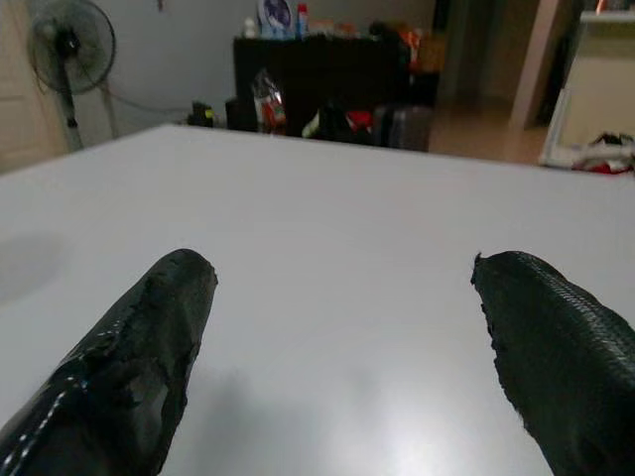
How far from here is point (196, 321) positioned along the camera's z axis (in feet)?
0.291

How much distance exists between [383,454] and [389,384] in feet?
0.159

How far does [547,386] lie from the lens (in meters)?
0.073

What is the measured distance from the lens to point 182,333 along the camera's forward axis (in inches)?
3.15

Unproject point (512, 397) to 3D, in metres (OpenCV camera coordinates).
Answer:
(0.043, 0.036, 0.087)

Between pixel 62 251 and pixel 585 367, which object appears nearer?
pixel 585 367

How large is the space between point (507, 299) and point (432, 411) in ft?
0.578

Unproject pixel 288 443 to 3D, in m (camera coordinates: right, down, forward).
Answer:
(-0.015, 0.114, 0.216)

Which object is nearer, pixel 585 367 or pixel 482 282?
pixel 585 367

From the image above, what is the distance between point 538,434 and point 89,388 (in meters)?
0.080

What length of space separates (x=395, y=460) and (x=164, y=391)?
0.584ft

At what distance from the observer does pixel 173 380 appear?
7.4 cm

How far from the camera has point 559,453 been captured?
0.071 metres

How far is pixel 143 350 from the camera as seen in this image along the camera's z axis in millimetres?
66

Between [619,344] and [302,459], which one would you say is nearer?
[619,344]

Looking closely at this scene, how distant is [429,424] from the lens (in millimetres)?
227

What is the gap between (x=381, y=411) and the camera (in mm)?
236
